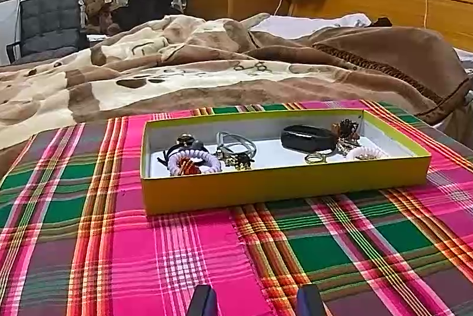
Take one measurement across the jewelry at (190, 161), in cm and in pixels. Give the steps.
True size ≈ 5.1 cm
Edge pixels: (167, 163), (217, 159)
Apparent size = √((217 - 167)² + (163 - 159)²) = 50 px
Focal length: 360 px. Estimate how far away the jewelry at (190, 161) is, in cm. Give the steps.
Depth = focal length × true size / apparent size = 360 × 5.1 / 50 = 36.7 cm
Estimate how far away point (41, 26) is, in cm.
197.6
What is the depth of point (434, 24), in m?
1.291
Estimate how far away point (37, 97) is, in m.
0.782
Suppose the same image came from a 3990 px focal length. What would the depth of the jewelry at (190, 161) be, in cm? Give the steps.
Depth = focal length × true size / apparent size = 3990 × 5.1 / 50 = 407.0 cm
